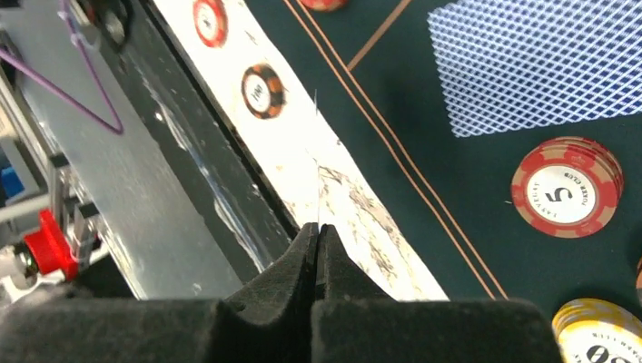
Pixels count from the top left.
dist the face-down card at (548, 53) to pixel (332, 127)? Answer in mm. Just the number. 134
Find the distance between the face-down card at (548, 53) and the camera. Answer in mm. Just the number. 159
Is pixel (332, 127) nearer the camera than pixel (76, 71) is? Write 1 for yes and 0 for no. 1
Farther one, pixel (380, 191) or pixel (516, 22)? pixel (380, 191)
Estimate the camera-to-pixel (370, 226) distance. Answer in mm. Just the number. 272
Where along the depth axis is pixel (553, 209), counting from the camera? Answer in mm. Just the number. 164
